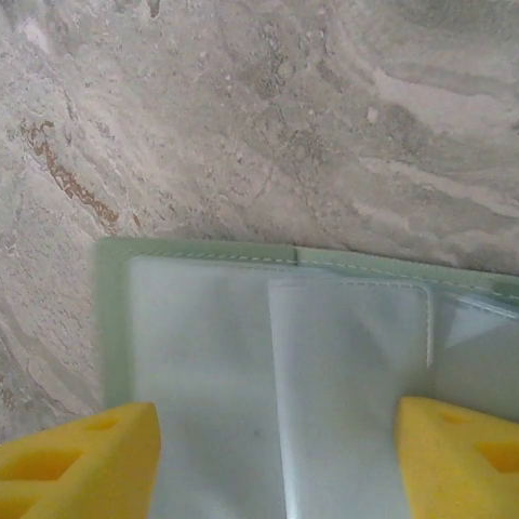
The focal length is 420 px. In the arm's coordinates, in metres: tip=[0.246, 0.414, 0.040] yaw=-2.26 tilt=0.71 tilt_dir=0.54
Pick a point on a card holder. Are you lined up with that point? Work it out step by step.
Card holder: at (197, 324)
Where the gripper would land if lowered vertically: (314, 392)
Offset right in the image ≈ -0.043 m
Offset up in the image ≈ 0.007 m
Image right, in the arm's axes = (cos(yaw), sin(yaw)) = (cos(-2.26), sin(-2.26)) = (-0.636, -0.772)
Image up, in the arm's axes = (-sin(yaw), cos(yaw)) = (0.772, -0.636)
Move = offset right × image right + offset up × image up = -0.043 × (-0.636, -0.772) + 0.007 × (0.772, -0.636) = (0.033, 0.029) m
New position = tip + move = (0.246, 0.414) + (0.033, 0.029) = (0.279, 0.443) m
Distance to move = √(0.033² + 0.029²) = 0.044 m
Lined up (within 0.02 m)? 0.044 ≥ 0.02, so no
